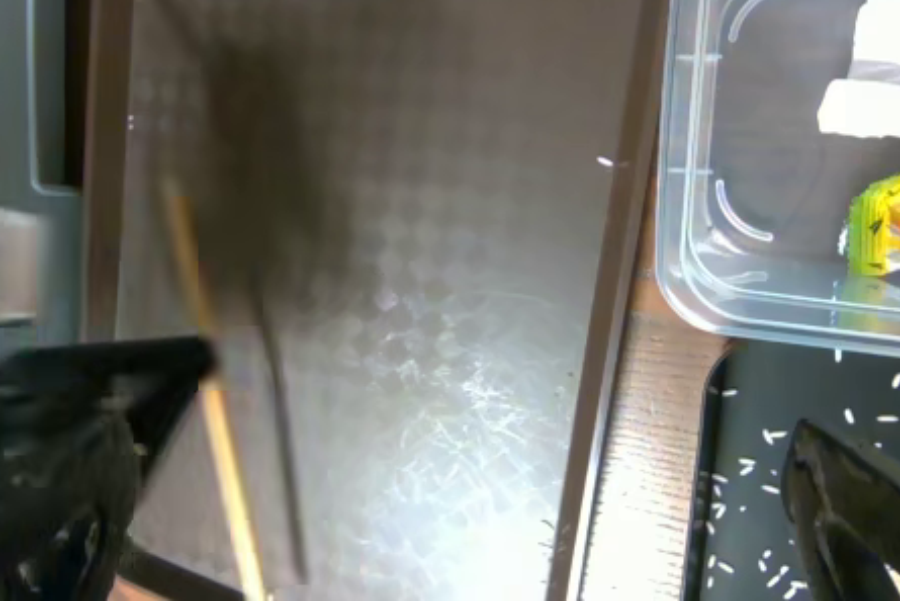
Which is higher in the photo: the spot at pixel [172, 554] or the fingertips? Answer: The fingertips.
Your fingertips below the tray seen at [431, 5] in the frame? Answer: Yes.
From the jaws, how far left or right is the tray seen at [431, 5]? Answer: 1.1cm to the left.
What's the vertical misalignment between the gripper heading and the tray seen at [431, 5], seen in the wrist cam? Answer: 4.2cm up.
